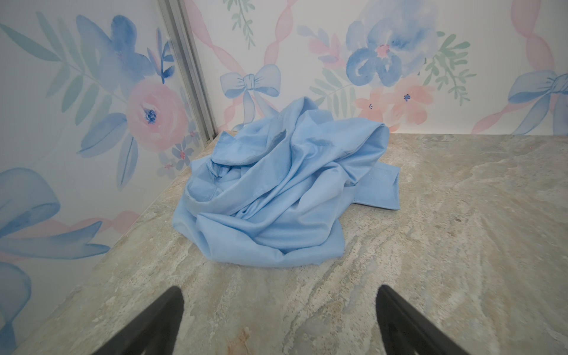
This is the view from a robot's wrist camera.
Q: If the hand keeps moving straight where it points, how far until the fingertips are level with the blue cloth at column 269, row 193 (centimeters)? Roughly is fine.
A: 13 centimeters
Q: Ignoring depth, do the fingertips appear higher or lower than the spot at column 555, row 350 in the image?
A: Higher
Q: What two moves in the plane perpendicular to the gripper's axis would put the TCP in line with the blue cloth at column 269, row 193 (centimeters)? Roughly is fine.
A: Left 1 centimeter, down 2 centimeters
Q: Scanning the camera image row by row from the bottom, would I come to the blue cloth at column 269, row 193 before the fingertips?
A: No
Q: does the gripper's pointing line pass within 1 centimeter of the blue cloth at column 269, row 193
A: No
